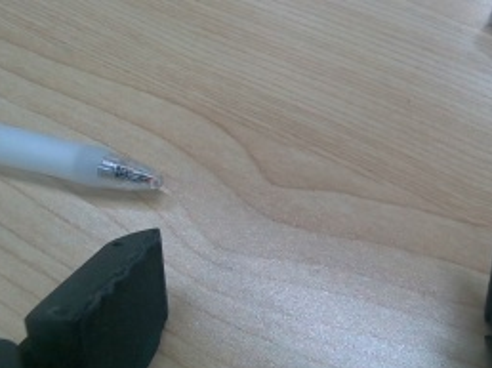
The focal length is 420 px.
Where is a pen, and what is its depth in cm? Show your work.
Location: (10, 147)
Endpoints: (18, 170), (27, 131)
Size in pixels = √((27 − 18)² + (170 − 131)²) = 40 px
Real size ≈ 1.1 cm
Depth = focal length × real size ÷ size in pixels = 420 × 1.1 ÷ 40 = 11.6 cm
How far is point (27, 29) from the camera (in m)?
0.15
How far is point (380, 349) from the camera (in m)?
0.10
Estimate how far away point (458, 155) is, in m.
0.13
